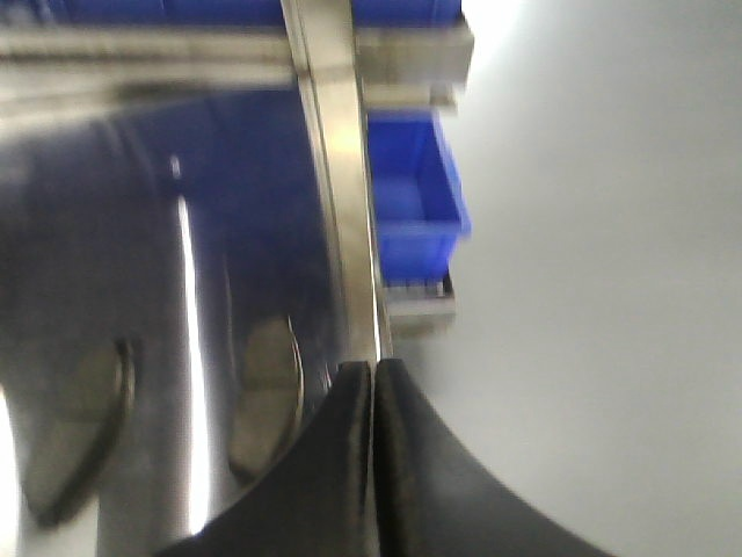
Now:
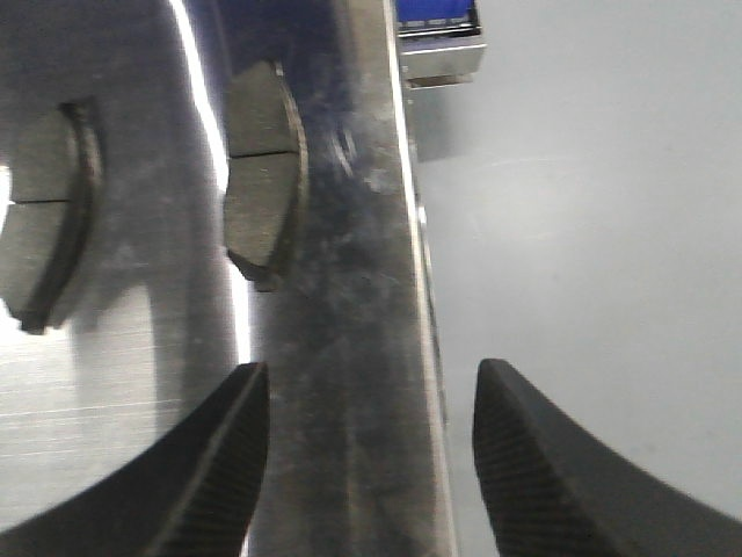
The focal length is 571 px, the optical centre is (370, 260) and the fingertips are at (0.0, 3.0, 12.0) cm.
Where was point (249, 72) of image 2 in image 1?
[269, 326]
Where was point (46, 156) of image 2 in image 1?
[96, 382]
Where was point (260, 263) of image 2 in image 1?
[258, 468]
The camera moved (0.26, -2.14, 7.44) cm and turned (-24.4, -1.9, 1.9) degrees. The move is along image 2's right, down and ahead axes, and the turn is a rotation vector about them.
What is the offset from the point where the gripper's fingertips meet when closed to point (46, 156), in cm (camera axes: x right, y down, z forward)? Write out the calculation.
Match in image 1: (96, 382)
Lens distortion: small
With the camera's turn undone = (96, 382) rotated by (24.4, 1.9, -1.9) degrees = (120, 144)
Disparity in x = 120 − 46 = 74 px
Pixels from centre = 120 − 370 = -250 px
Depth = (focal length × move right − pixels from centre × move ahead) / disparity = (571 × 0.26 − (-250) × 7.44) / 74 = (148.46 − (-1860)) / 74 = 2008.46 / 74 = 27.1 cm
Right of the camera = (x − centre x) × depth / focal length = (46 − 370) × 27.1 / 571 = -15.4 cm
Down from the camera = (y − centre y) × depth / focal length = (156 − 260) × 27.1 / 571 = -4.9 cm
From the fingertips = (right, down, depth) − fingertips = (-15.4, -4.9, 27.1) − (0.0, 3.0, 12.0) = (-15.4, -7.9, 15.1) cm
Between the fingers? no
